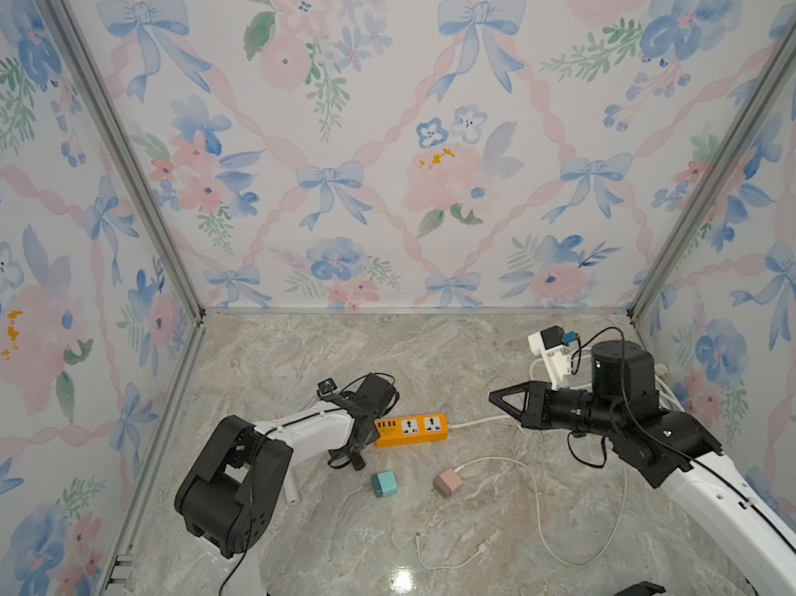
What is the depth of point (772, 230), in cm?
83.2
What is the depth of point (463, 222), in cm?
106.5
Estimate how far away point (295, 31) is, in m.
0.78
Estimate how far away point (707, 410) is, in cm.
100.1
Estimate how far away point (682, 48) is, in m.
0.80
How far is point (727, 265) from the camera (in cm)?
95.1
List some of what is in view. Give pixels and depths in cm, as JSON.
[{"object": "teal charger adapter", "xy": [384, 483], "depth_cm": 90.6}, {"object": "pink charger adapter", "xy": [445, 484], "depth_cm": 90.3}]
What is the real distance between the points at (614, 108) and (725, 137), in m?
0.24
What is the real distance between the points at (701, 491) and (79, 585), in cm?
96.5
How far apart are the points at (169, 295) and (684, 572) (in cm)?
125.2
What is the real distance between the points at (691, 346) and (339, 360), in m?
0.82
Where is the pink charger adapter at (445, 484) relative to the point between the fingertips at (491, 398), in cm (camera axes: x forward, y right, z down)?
18.3, -4.9, 18.4
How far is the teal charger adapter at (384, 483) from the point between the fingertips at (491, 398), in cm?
31.2
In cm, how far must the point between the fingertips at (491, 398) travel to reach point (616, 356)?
21.2
